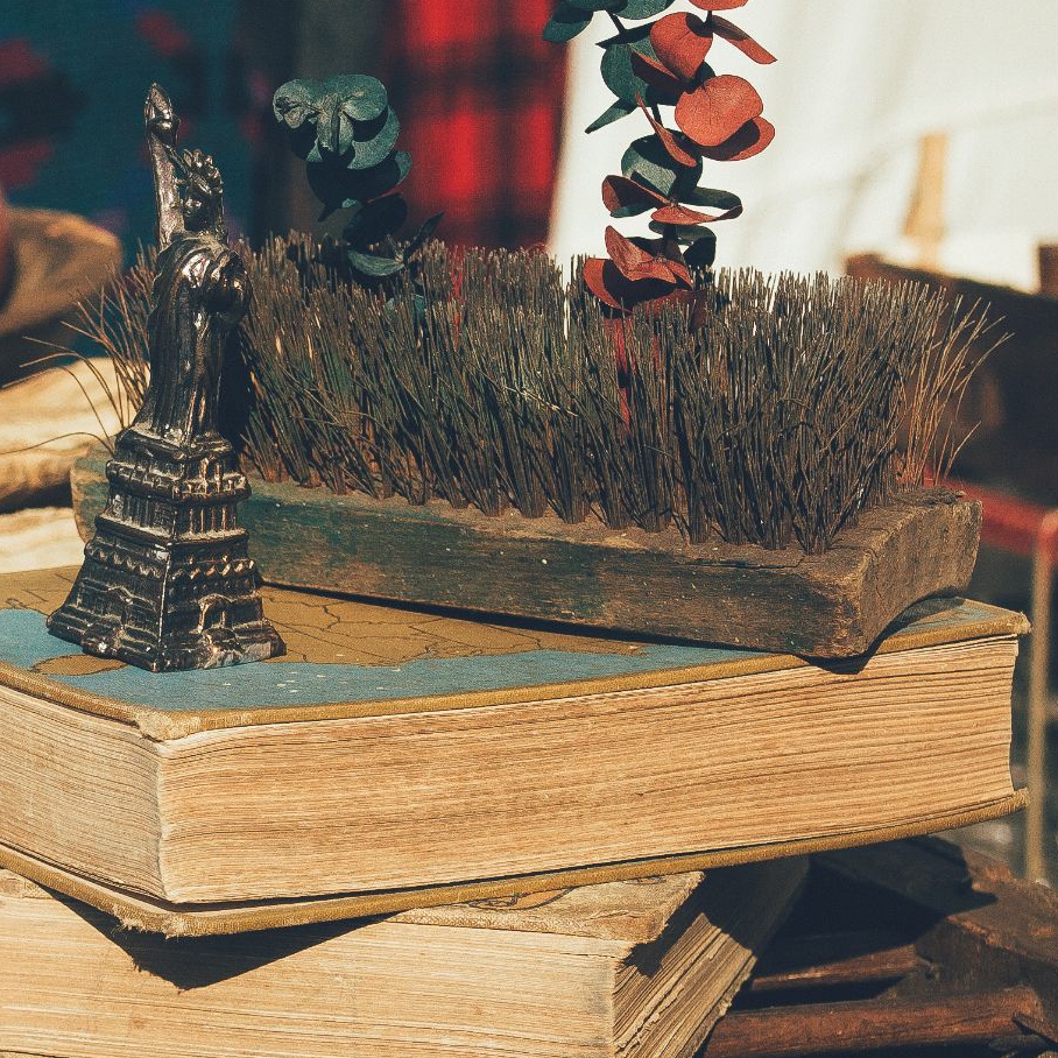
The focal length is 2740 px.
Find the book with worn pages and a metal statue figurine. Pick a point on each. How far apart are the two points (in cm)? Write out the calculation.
Book with worn pages: pixel (395, 746), depth ≈ 56.1 cm
Metal statue figurine: pixel (178, 453), depth ≈ 59.2 cm
Difference in the image plane ≈ 7.4 cm
Depth difference = 59.2 − 56.1 = 3.1 cm
Straight-line distance = √(difference in the image plane² + depth difference²) = √(7.4² + 3.1²) = 8.0 cm
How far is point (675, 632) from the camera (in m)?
0.588
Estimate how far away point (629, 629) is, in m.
0.594
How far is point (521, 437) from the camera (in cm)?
60.5
